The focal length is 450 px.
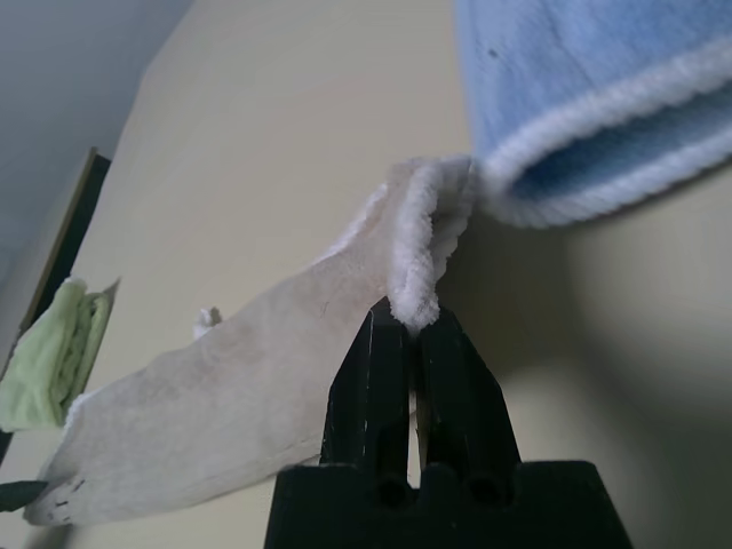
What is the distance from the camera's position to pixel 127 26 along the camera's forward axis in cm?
104.4

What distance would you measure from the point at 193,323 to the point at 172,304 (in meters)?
0.06

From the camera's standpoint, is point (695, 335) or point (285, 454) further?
point (285, 454)

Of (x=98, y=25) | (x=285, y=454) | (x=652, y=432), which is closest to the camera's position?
(x=652, y=432)

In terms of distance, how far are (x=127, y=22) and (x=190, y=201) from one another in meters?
0.83

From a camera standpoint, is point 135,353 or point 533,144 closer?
point 533,144

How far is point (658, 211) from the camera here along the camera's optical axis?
5.47 inches

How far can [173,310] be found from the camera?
38.7 cm

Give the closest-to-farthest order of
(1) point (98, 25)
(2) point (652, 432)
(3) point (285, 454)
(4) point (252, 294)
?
(2) point (652, 432)
(3) point (285, 454)
(4) point (252, 294)
(1) point (98, 25)

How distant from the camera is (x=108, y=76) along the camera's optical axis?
1144mm

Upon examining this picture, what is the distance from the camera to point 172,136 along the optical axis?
667mm

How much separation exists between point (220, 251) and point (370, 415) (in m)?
0.31

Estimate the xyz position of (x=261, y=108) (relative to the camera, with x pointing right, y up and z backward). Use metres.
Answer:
(-0.095, 0.159, -0.431)

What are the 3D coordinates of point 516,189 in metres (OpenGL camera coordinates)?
(0.052, 0.028, -0.151)

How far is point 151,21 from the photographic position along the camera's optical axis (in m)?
1.04

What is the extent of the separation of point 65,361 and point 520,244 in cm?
47.1

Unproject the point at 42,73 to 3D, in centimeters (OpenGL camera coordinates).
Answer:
(-79.8, 50.3, -112.2)

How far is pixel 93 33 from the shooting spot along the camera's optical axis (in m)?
1.05

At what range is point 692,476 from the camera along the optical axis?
0.11 m

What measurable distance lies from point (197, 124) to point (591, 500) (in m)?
0.63

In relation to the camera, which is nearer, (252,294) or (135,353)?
(252,294)

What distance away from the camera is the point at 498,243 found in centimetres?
17.8

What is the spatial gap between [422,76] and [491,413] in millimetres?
222
